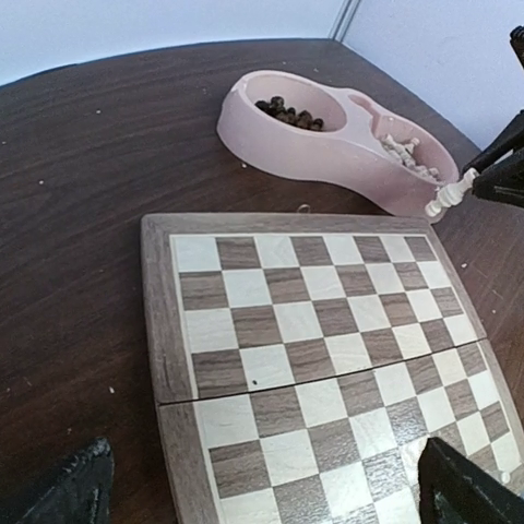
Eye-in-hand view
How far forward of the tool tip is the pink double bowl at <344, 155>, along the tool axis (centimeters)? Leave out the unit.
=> 32.1
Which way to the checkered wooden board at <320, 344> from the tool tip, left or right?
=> right
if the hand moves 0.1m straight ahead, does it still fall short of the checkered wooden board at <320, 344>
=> Yep.
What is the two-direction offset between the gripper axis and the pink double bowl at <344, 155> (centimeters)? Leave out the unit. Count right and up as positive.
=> (+8.0, +4.9)
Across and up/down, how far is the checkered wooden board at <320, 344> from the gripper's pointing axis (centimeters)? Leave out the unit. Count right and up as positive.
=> (+3.6, -5.9)
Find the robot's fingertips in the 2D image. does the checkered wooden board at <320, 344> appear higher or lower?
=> Higher.
